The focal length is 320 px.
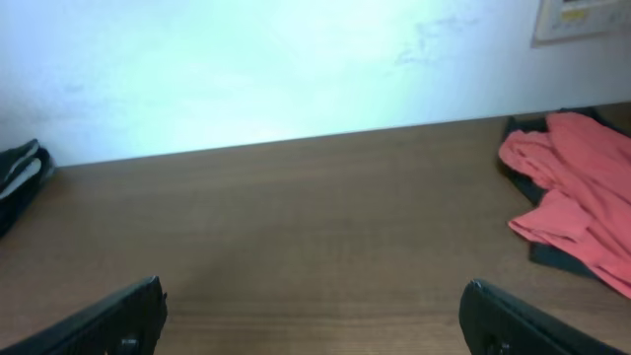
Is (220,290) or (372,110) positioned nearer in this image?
(220,290)

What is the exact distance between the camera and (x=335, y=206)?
491 mm

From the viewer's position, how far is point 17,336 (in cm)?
39.0

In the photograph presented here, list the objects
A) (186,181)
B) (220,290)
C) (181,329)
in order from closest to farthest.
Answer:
(181,329)
(220,290)
(186,181)

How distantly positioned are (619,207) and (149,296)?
50.3cm

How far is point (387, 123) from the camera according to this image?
0.657 m

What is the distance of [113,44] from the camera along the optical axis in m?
0.588

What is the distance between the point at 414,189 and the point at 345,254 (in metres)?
0.163

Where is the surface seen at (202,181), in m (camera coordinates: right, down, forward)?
(-0.209, 0.011, 0.608)

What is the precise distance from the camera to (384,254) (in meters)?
0.403

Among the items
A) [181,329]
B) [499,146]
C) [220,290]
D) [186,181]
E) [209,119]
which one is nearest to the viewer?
[181,329]

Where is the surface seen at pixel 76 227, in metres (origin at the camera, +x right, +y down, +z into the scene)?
(-0.413, 0.089, 0.554)

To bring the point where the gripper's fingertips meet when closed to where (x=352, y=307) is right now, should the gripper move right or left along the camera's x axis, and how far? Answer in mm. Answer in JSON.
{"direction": "right", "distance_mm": 44}

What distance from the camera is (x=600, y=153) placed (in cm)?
45.1

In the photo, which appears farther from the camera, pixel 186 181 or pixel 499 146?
pixel 186 181

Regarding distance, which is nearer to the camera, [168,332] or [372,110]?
[168,332]

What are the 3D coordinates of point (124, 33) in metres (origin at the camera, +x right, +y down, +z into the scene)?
(-0.341, -0.260, 0.574)

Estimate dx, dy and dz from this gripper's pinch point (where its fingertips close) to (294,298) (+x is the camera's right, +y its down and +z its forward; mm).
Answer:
(-21, 107, 278)

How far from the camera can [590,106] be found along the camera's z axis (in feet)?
2.012

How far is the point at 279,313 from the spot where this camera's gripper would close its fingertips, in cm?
29.3

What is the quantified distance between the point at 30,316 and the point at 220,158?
1.244ft

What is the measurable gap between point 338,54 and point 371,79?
0.077 meters

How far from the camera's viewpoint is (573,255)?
35.1 centimetres

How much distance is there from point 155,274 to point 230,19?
0.430 meters

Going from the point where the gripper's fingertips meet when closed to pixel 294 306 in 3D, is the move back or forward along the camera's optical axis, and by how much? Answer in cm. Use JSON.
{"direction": "forward", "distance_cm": 26.9}

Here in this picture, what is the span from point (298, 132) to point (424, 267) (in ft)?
1.296

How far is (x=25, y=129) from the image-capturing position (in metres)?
0.703
